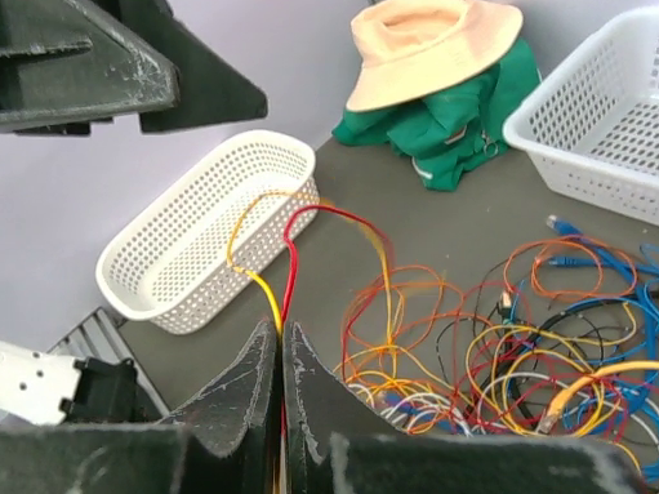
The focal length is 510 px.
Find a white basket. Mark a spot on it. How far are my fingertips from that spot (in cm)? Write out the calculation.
Where the fingertips would meet: pixel (281, 332), depth ≈ 14.9 cm
White basket: pixel (163, 272), depth ≈ 83.8 cm
Forward = object depth - fingertip depth = 83.8 - 14.9 = 68.9 cm
Right of the fingertips ≈ -21.3 cm
Down from the fingertips ≈ -0.5 cm
Distance = √(forward² + right² + down²) = √(68.9² + (-21.3)² + (-0.5)²) = 72.1 cm
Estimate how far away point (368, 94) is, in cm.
69.8
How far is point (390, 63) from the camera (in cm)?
66.8
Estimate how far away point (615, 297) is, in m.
0.49
